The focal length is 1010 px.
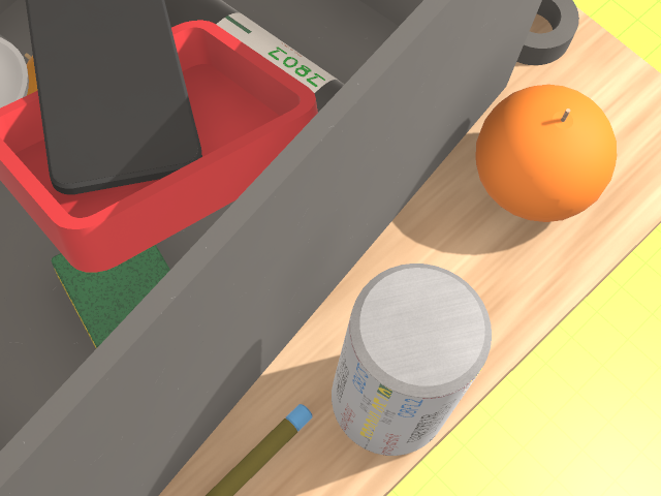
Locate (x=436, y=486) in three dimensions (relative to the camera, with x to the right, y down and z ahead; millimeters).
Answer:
(122, 275, 1173)

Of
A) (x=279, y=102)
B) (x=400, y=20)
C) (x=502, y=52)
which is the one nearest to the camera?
(x=279, y=102)

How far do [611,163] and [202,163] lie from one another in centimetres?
24.8

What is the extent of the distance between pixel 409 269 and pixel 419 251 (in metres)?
0.141

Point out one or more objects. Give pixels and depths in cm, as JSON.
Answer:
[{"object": "can", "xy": [408, 357], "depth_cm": 45.9}]

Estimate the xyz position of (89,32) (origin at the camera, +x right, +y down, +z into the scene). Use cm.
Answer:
(-13.4, -12.0, 55.8)

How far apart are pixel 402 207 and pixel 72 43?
0.716ft

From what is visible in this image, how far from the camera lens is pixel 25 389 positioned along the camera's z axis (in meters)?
0.560

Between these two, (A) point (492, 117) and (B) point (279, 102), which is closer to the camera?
(B) point (279, 102)

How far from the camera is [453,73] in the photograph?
51.5 centimetres

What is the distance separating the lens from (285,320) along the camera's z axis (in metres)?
0.542

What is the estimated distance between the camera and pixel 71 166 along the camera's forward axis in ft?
1.651

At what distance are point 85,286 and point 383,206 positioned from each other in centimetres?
17.4

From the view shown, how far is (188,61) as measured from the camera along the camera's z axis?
1.918 ft

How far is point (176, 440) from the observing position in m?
0.498

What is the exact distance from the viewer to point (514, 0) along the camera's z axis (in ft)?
1.737

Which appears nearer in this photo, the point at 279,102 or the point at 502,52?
the point at 279,102

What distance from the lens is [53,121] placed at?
520 millimetres
